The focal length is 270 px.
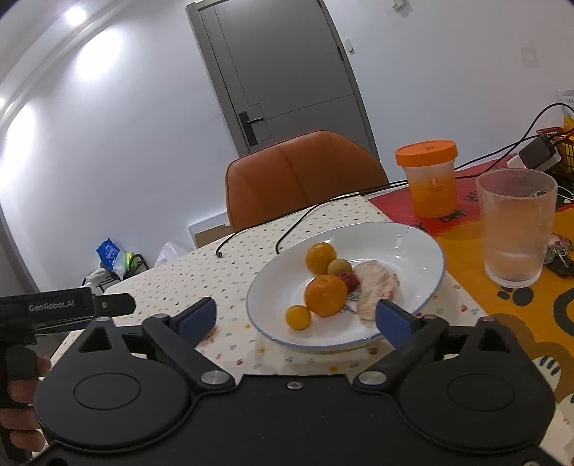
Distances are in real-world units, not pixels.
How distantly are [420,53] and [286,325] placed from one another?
107.4cm

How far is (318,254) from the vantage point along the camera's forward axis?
1.037 ft

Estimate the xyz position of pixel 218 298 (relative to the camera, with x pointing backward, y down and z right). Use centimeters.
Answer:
(-36.8, 8.8, -11.0)

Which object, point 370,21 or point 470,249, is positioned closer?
point 470,249

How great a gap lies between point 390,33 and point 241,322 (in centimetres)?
126.1

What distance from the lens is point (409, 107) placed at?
1077 mm

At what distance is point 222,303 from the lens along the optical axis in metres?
0.351

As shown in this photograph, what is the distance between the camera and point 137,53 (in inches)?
51.33

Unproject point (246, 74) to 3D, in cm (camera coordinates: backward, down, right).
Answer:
(-147.2, -104.4, -31.0)

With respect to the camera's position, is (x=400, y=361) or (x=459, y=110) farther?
(x=459, y=110)

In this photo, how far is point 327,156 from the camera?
76.4cm

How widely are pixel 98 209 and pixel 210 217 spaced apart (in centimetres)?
95.5

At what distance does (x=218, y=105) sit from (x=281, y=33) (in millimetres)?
648

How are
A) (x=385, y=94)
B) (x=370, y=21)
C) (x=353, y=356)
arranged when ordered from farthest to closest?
(x=385, y=94) → (x=370, y=21) → (x=353, y=356)

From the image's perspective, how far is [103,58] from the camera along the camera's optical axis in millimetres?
1261

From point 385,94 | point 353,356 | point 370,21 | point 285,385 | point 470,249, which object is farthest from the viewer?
point 385,94

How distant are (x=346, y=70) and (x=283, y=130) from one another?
0.597 meters

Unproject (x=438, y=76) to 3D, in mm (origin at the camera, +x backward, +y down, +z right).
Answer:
(-759, -597, 533)

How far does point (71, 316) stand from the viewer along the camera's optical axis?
13.1cm

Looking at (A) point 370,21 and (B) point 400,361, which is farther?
(A) point 370,21

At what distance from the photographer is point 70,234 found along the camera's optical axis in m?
1.706

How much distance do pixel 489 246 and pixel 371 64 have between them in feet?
4.623

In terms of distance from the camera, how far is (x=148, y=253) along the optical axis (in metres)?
1.830
